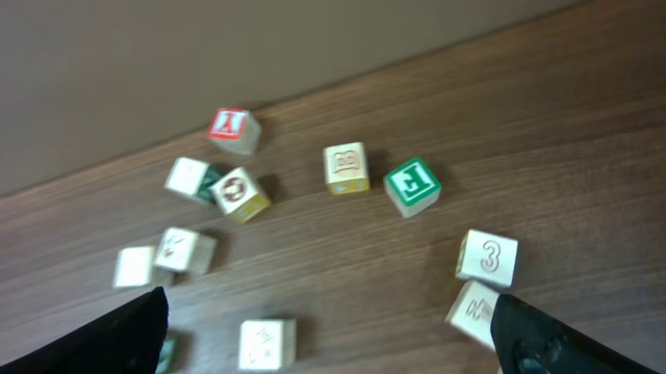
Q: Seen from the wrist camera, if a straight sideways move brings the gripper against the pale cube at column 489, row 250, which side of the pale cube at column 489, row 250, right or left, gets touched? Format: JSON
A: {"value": "left"}
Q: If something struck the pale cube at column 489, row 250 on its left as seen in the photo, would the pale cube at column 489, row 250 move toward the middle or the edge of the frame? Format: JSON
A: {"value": "the edge"}
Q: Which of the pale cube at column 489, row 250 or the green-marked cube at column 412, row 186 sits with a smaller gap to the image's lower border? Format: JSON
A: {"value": "the pale cube"}
